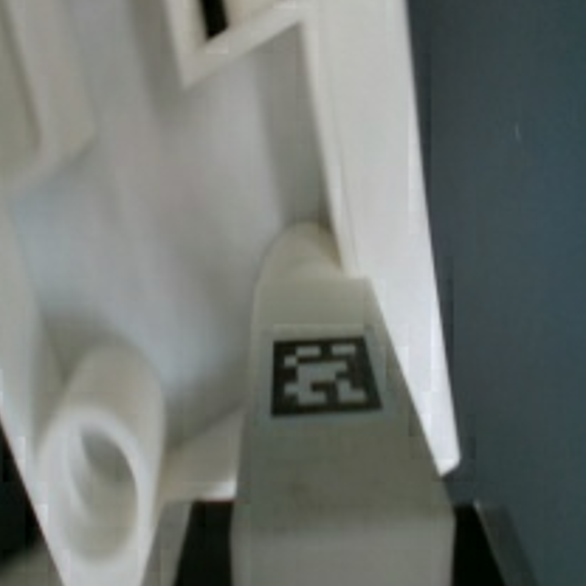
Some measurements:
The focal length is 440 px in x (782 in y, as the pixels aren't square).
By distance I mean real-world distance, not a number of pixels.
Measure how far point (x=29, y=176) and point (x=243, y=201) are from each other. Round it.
0.06 metres
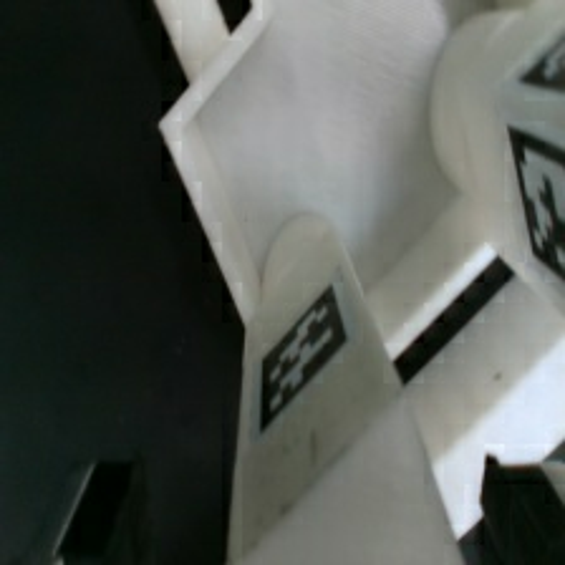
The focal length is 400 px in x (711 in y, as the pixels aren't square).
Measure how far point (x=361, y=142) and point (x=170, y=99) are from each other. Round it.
0.07 metres
